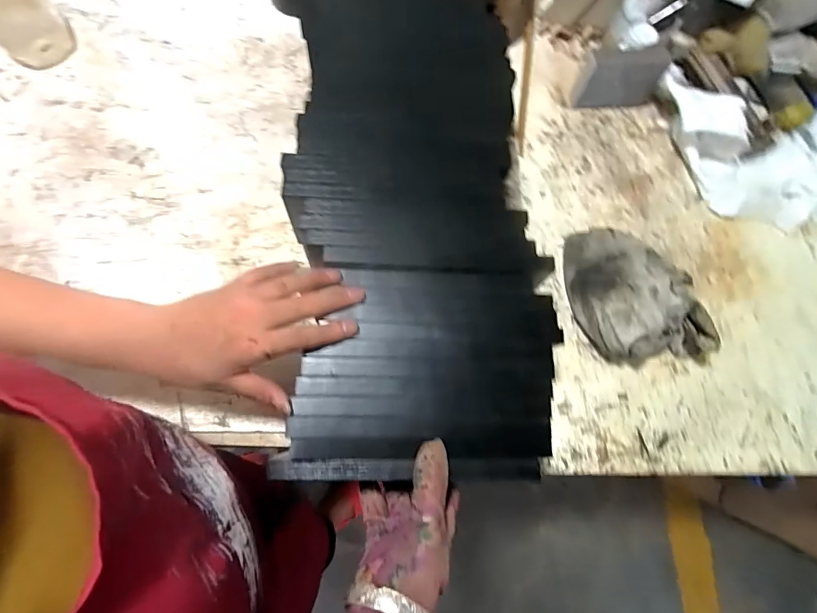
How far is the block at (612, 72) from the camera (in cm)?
55.3
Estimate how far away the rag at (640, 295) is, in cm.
46.4
